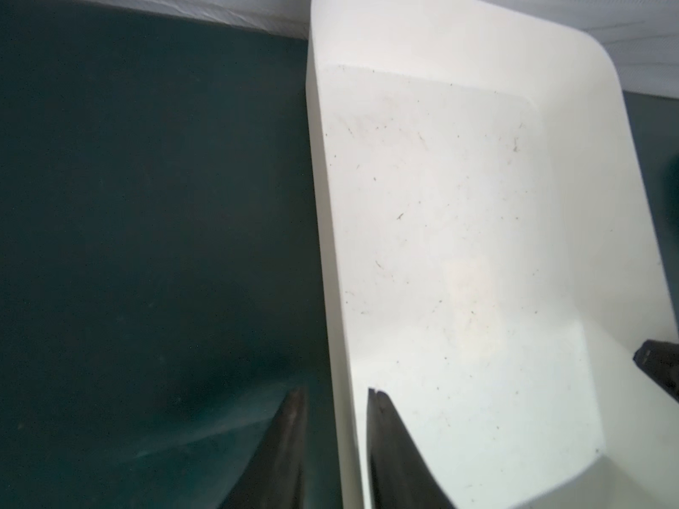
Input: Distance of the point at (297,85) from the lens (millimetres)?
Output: ~141 millimetres
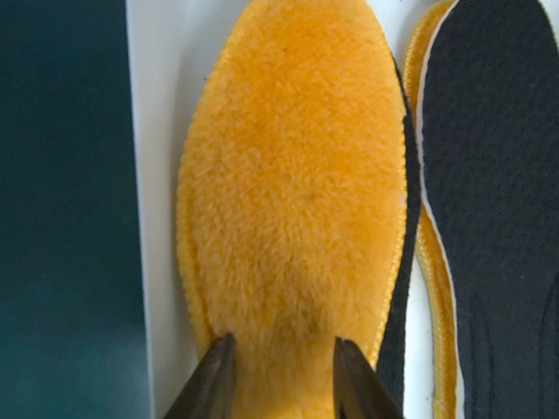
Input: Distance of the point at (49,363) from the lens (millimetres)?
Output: ~116 millimetres
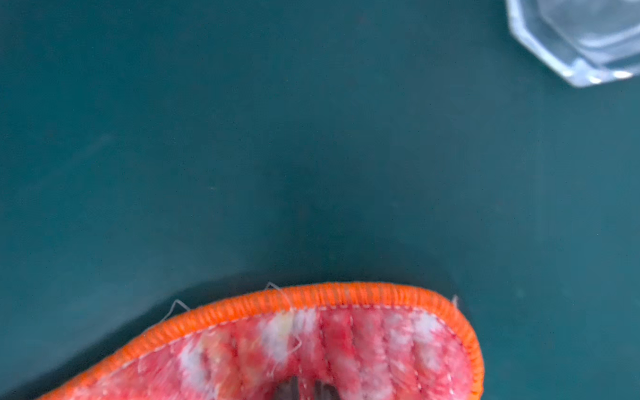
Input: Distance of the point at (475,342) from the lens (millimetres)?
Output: ~96 millimetres
